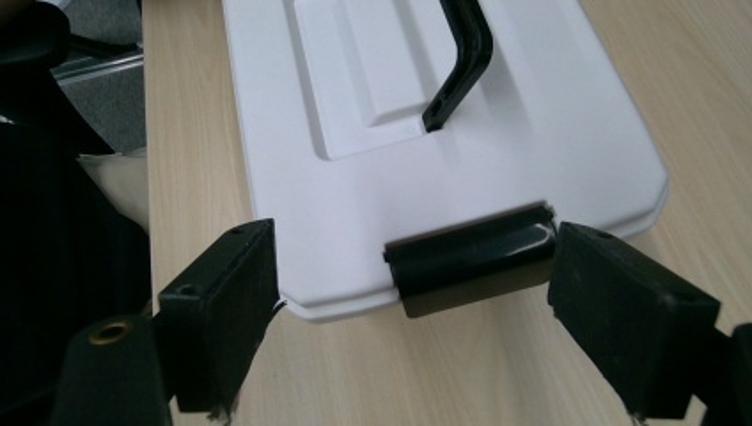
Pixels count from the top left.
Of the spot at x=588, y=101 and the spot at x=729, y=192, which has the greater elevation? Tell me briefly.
Of the spot at x=588, y=101 and the spot at x=729, y=192, the spot at x=588, y=101 is higher.

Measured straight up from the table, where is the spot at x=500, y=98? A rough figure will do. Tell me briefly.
The spot at x=500, y=98 is 15 cm above the table.

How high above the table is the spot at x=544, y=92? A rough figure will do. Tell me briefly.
Measured up from the table, the spot at x=544, y=92 is at 15 cm.

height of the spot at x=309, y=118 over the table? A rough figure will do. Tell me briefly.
Relative to the table, the height of the spot at x=309, y=118 is 14 cm.

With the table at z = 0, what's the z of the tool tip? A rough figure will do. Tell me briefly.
The tool tip's height over the table is 19 cm.

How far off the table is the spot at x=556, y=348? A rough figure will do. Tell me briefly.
The spot at x=556, y=348 is 0 cm above the table.

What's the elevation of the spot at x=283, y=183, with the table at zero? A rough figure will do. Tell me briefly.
The spot at x=283, y=183 is 15 cm above the table.

